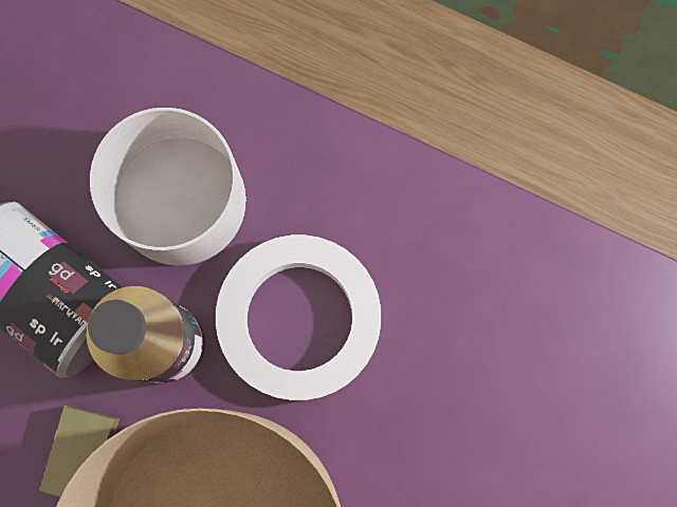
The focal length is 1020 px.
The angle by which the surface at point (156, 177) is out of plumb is 90°.
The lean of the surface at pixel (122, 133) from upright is 0°.
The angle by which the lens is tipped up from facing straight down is 8°.
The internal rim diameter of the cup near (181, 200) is 9.2 cm.
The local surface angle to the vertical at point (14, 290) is 79°.
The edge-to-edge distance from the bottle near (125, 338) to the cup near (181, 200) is 2.9 cm.
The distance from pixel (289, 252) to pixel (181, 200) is 9.2 cm.
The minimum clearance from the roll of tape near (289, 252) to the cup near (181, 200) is 1.8 cm.
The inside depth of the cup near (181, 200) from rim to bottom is 7.3 cm.
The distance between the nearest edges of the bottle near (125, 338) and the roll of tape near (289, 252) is 1.2 cm.
